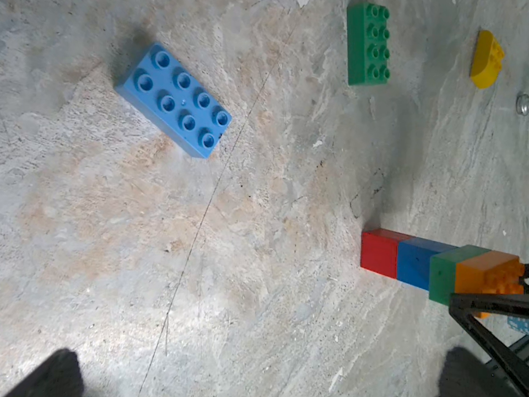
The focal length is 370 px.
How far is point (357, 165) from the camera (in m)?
0.347
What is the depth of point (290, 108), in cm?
29.3
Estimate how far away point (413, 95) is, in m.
0.398
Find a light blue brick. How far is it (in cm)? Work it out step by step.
Pixel: (158, 87)
Endpoints: (135, 65), (219, 138)
Apparent span = √((219 − 135)² + (138 − 65)²) = 111 px
True span ≈ 6.3 cm
Distance from the camera = focal length × true span / apparent span = 370 × 6.3 / 111 = 21.0 cm
